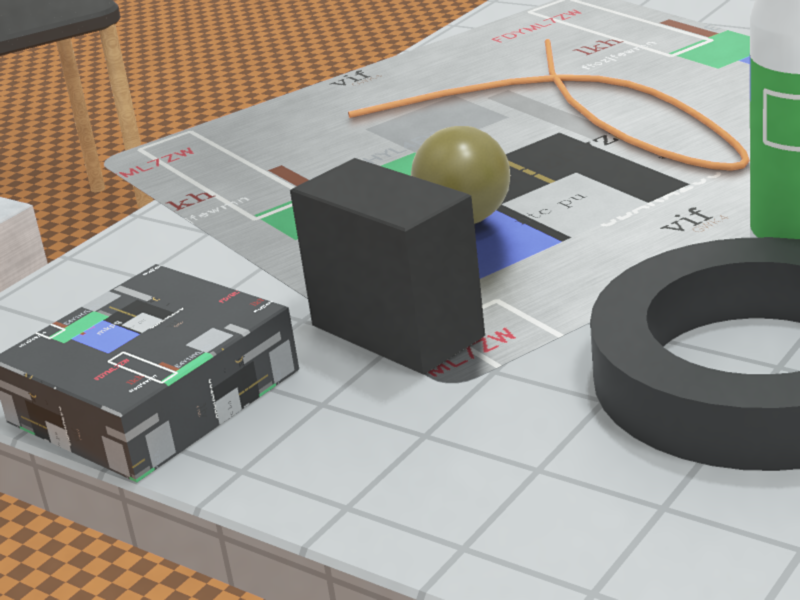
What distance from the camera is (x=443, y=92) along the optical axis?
781mm

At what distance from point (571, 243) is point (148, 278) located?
6.91 inches

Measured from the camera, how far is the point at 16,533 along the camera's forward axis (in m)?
1.956

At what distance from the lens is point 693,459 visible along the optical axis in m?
0.481

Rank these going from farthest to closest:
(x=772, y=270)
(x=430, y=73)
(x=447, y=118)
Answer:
(x=430, y=73)
(x=447, y=118)
(x=772, y=270)

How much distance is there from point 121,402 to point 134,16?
3.506 metres

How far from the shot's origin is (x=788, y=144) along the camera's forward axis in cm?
54.6

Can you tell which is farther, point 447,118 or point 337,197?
point 447,118

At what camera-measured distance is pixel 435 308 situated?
0.539m

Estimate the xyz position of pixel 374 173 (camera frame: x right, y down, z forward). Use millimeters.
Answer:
(-10, -47, 560)

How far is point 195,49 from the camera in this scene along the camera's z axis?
3582 millimetres

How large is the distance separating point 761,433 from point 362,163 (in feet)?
0.619

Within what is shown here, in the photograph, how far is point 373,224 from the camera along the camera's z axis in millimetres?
528

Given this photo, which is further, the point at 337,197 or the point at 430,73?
the point at 430,73

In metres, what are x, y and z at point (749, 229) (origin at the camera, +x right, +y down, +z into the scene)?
(0.144, -0.029, 0.615)

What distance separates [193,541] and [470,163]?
0.686 feet

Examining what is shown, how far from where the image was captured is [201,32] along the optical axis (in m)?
3.690
